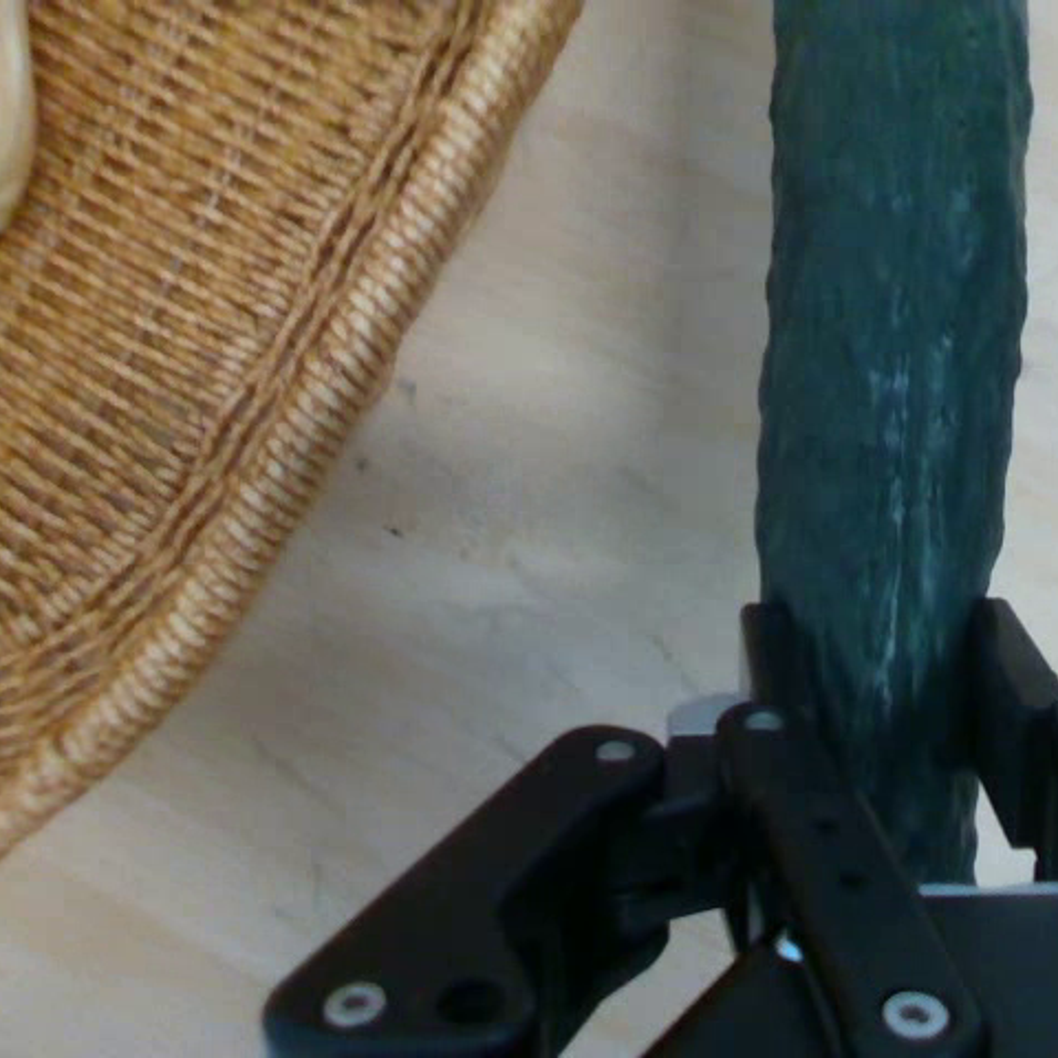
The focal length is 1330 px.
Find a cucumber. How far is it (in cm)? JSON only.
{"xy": [895, 422], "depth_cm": 18.0}
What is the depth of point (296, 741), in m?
0.282
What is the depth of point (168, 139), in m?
0.287
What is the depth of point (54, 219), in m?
0.286
